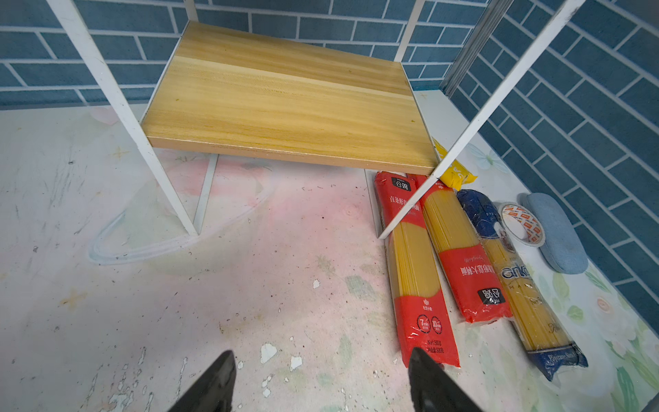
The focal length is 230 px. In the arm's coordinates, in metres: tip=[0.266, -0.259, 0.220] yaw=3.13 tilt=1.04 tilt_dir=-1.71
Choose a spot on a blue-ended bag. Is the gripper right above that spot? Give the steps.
Blue-ended bag: at (517, 282)
Going straight down, the gripper lands at: (282, 367)
Error right in the picture ≈ 0.347 m
Error up in the picture ≈ 0.106 m
Picture right, in the arm's axes = (cos(yaw), sin(yaw)) = (cos(3.13), sin(3.13)) = (-1.000, 0.012)
Picture up, in the arm's axes = (-sin(yaw), cos(yaw)) = (-0.012, -1.000)
Move = error right × picture right + error up × picture up = 0.347 × (-1.000, 0.012) + 0.106 × (-0.012, -1.000) = (-0.348, -0.102) m
New position = tip + move = (0.266, -0.259) + (-0.348, -0.102) = (-0.082, -0.361) m
Length of the move = √((-0.348)² + (-0.102)²) = 0.363 m
Lined up (within 0.02 m)? 0.363 ≥ 0.02, so no
